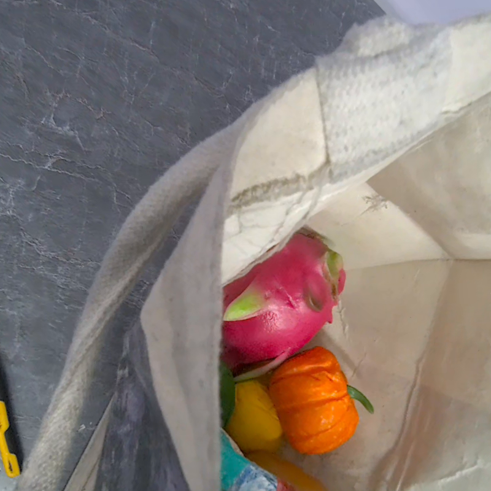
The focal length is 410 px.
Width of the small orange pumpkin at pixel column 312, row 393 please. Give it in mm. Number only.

55

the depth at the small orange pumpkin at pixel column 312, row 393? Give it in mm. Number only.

288

